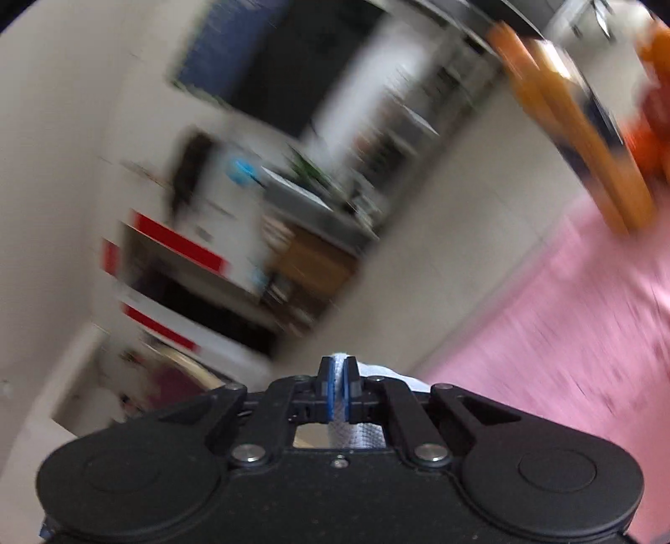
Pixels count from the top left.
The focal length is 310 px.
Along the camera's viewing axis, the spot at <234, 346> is 3.60 meters out.
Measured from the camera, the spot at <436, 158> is 2.01 meters away.
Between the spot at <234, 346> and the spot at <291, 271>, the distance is 1.77 meters.
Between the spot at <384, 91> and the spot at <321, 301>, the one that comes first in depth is the spot at <384, 91>.
